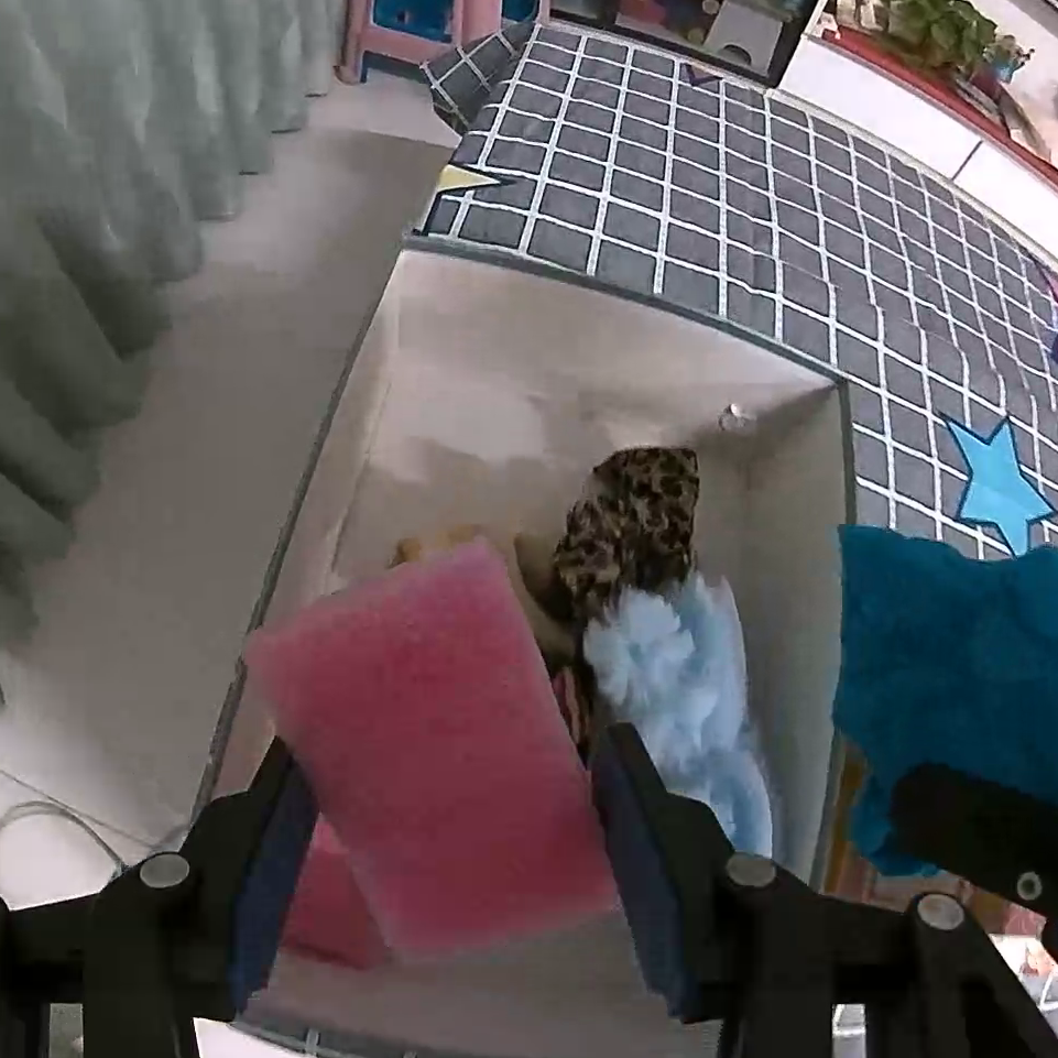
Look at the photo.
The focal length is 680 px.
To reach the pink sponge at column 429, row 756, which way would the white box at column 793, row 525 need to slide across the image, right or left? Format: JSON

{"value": "left"}

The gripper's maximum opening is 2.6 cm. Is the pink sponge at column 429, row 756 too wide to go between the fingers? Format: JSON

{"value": true}

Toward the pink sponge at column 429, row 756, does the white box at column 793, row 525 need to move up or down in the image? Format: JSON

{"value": "down"}

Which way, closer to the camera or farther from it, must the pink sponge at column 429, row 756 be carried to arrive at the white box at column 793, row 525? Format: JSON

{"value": "farther"}

